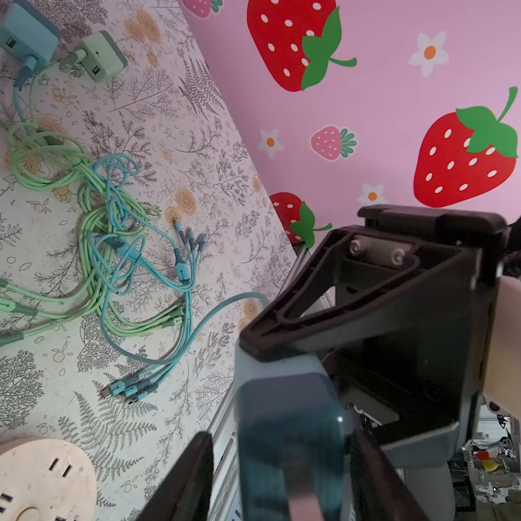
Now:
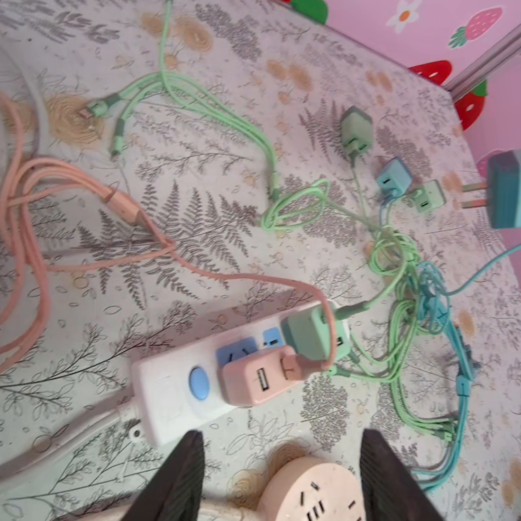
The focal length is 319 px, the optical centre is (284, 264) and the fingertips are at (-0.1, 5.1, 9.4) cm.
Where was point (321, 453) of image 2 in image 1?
[9, 435]
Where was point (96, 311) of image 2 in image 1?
out of view
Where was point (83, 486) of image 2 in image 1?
out of view
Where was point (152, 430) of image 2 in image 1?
out of view
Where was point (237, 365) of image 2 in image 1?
out of view
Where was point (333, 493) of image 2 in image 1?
[21, 474]
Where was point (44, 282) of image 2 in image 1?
out of view
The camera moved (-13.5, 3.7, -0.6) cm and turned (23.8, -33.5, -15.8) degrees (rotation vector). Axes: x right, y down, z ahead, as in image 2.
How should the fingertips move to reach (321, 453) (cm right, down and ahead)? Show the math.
In image 1: (9, 435)
Lens distortion: small
With the camera's turn undone = (9, 435) rotated by (-23.8, 33.5, 15.8) degrees = (164, 499)
Shift in x = 164 - 321 = -157 px
Pixels from centre = 164 - 284 = -120 px
Depth = (focal length * move right - pixels from centre * move ahead) / shift = (319 * (-13.5) - (-120) * (-0.6)) / (-157) = (-4306.5 - 72) / (-157) = -4378.5 / (-157) = 27.9 cm
Right of the camera ≈ 3.2 cm
Down from the camera ≈ 15.5 cm
From the fingertips = (right, down, depth) - fingertips = (3.2, 15.5, 27.9) - (-0.1, 5.1, 9.4) = (3.3, 10.4, 18.5) cm
Between the fingers? no
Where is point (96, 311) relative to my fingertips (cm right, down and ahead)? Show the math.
In image 1: out of view, so can't triangulate
Estimated depth ≈ 22.3 cm
Right of the camera ≈ -13.1 cm
Down from the camera ≈ 3.1 cm
From the fingertips = (right, down, depth) - fingertips = (-13.1, 3.1, 22.3) - (-0.1, 5.1, 9.4) = (-13.0, -2.0, 12.9) cm
Between the fingers? no
